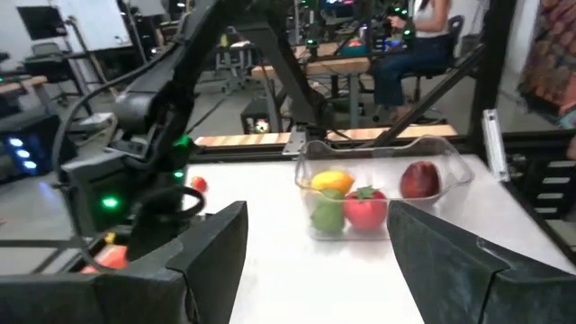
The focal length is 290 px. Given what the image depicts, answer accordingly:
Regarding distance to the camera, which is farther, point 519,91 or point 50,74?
point 50,74

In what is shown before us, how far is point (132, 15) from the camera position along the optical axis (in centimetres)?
431.1

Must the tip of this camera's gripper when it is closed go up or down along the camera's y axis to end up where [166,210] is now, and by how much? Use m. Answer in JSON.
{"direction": "down", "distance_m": 0.036}

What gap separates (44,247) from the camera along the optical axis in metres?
1.917

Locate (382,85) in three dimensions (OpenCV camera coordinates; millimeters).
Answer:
(791, -677, 2497)

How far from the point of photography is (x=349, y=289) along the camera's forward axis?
0.396 m

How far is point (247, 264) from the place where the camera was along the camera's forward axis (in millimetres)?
458

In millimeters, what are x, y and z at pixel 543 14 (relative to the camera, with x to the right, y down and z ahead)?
(2249, -1337, 2575)

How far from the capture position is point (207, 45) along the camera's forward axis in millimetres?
373

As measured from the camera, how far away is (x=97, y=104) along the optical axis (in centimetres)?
467.1

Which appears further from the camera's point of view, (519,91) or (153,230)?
(519,91)

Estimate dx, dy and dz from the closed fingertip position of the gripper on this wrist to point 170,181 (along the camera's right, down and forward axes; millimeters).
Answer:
(-154, 1, 237)

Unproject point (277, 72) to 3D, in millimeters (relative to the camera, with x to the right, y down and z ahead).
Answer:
(-26, -178, 563)

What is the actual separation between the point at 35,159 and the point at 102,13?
8.400ft

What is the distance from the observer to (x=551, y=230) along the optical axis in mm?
443

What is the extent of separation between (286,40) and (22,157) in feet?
11.740

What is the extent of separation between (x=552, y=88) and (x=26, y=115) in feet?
16.872

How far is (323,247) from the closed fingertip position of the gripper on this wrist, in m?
0.380

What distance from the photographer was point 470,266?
64 mm

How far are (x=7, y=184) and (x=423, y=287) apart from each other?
13.091 ft

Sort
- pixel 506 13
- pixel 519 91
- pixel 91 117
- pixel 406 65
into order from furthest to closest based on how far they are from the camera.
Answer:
1. pixel 91 117
2. pixel 519 91
3. pixel 406 65
4. pixel 506 13

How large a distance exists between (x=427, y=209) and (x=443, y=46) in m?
2.192

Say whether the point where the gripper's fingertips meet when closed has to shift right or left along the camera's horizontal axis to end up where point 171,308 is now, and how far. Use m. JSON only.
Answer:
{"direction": "left", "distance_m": 0.032}

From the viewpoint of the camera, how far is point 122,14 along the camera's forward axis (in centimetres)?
429.0

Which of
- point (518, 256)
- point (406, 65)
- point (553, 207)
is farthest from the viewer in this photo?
point (406, 65)

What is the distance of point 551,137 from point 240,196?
718 millimetres

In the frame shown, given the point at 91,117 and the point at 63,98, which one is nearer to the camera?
the point at 91,117
